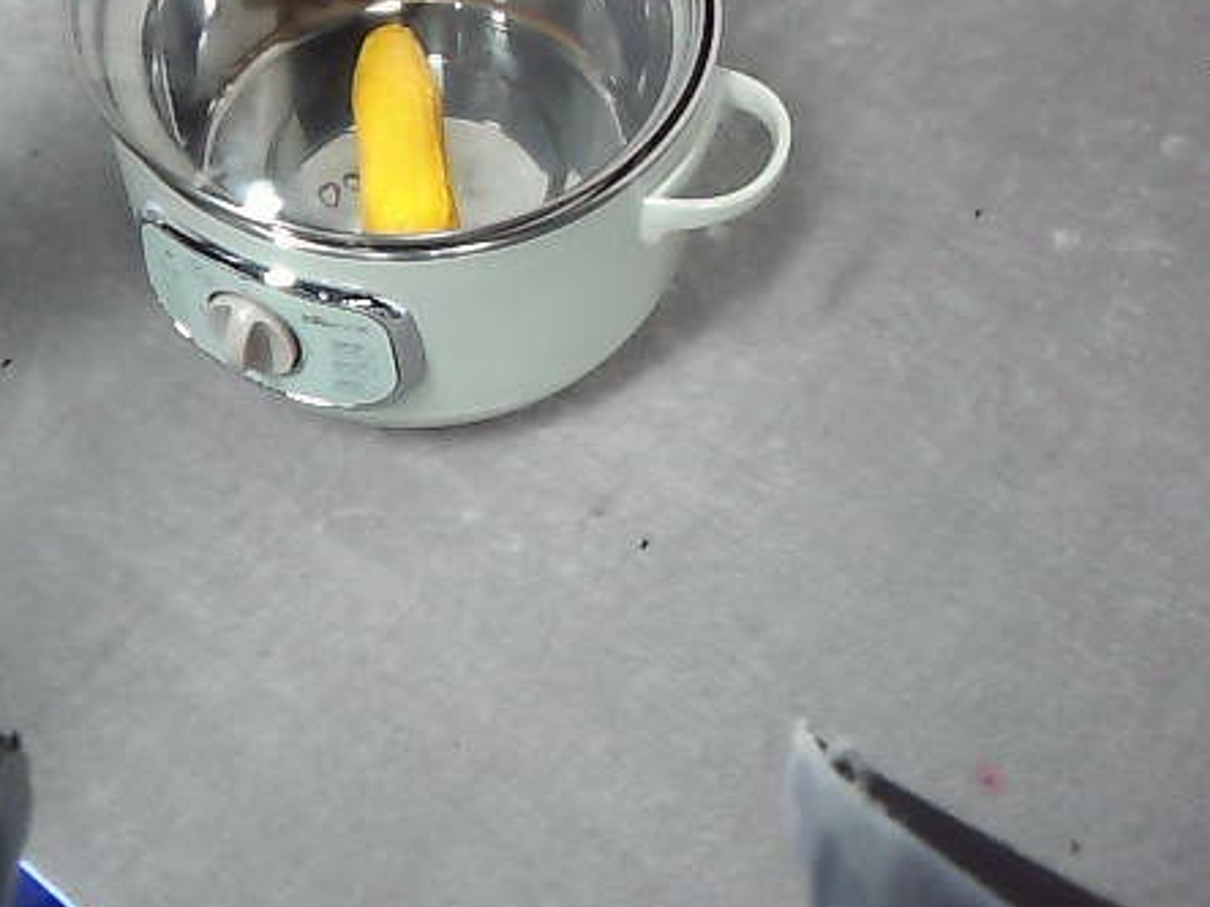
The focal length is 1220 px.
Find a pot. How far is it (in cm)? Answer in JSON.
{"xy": [437, 330], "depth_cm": 45.5}
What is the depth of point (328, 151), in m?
0.58
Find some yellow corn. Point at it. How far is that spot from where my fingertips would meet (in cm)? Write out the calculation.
Where the fingertips would meet: pixel (429, 766), depth ≈ 13.4 cm
Yellow corn: pixel (401, 132), depth ≈ 51.4 cm
Ahead = object depth - fingertip depth = 51.4 - 13.4 = 38.0 cm
Right of the fingertips ≈ -1.2 cm
Down from the fingertips ≈ -19.2 cm
Total distance = sqrt(ahead^2 + right^2 + down^2) = sqrt(38.0^2 + (-1.2)^2 + (-19.2)^2) = 42.6 cm
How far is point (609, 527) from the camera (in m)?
0.52
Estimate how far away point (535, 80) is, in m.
0.56
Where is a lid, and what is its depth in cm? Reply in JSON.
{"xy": [600, 20], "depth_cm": 52.1}
